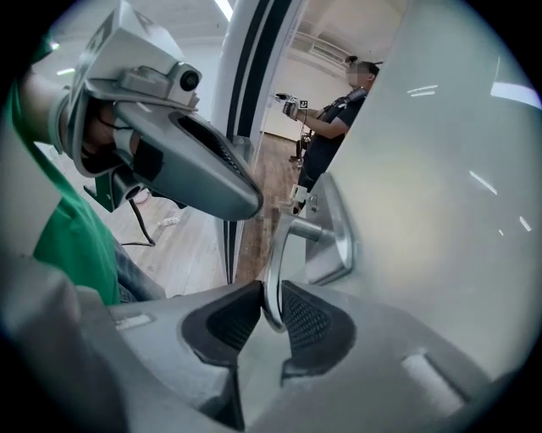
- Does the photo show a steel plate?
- Yes.
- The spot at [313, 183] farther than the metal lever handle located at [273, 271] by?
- About 0.942 m.
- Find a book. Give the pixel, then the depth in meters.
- I don't see a book.
